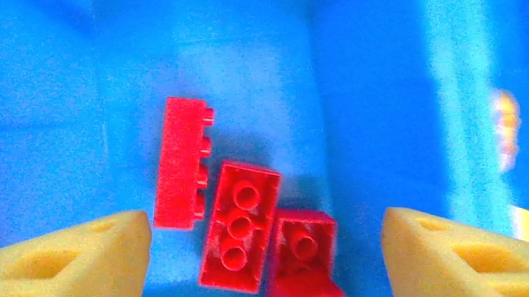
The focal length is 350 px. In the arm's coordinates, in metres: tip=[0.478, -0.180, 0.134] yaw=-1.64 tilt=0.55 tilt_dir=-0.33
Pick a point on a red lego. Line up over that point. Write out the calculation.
Red lego: at (181, 175)
Going straight down, the gripper lands at: (237, 178)
Offset right in the picture ≈ -0.028 m
Offset up in the picture ≈ 0.003 m
Picture right, in the arm's axes = (cos(yaw), sin(yaw)) = (cos(-1.64), sin(-1.64)) = (-0.069, -0.998)
Picture up, in the arm's axes = (-sin(yaw), cos(yaw)) = (0.998, -0.069)
Move = offset right × picture right + offset up × picture up = -0.028 × (-0.069, -0.998) + 0.003 × (0.998, -0.069) = (0.005, 0.028) m
Goal = tip + move = (0.478, -0.180) + (0.005, 0.028) = (0.483, -0.152) m
Length of the move = √(0.005² + 0.028²) = 0.028 m
Lined up to begin with (within 0.02 m)? 0.028 ≥ 0.02, so no
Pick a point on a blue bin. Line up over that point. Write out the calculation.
Blue bin: at (347, 25)
Going straight down, the gripper lands at: (237, 178)
Offset right in the picture ≈ 0.049 m
Offset up in the picture ≈ 0.075 m
Picture right, in the arm's axes = (cos(yaw), sin(yaw)) = (cos(-1.64), sin(-1.64)) = (-0.069, -0.998)
Picture up, in the arm's axes = (-sin(yaw), cos(yaw)) = (0.998, -0.069)
Move = offset right × picture right + offset up × picture up = 0.049 × (-0.069, -0.998) + 0.075 × (0.998, -0.069) = (0.071, -0.054) m
Goal = tip + move = (0.478, -0.180) + (0.071, -0.054) = (0.549, -0.234) m
Length of the move = √(0.071² + (-0.054)²) = 0.089 m
Lined up to begin with (within 0.02 m)? 0.089 ≥ 0.02, so no
